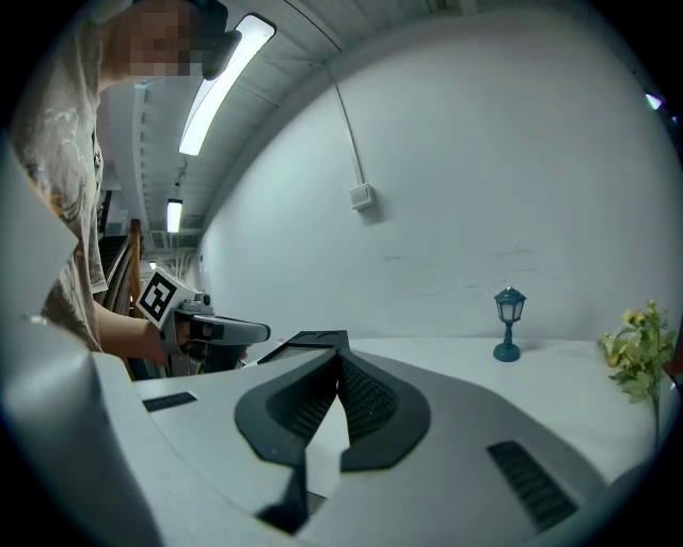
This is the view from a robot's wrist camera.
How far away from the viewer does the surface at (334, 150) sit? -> 71.0 centimetres.
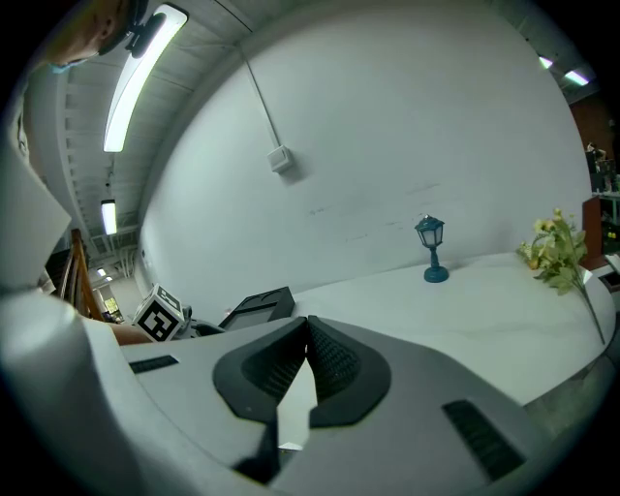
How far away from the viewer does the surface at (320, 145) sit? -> 52.1 centimetres.
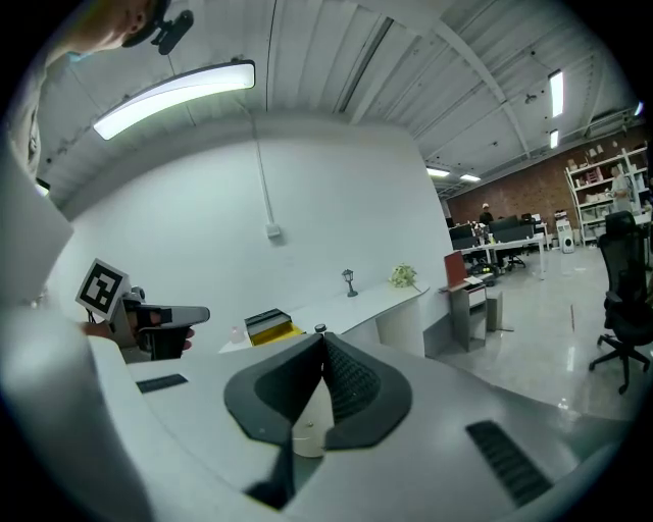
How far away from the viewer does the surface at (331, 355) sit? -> 9.2 centimetres.
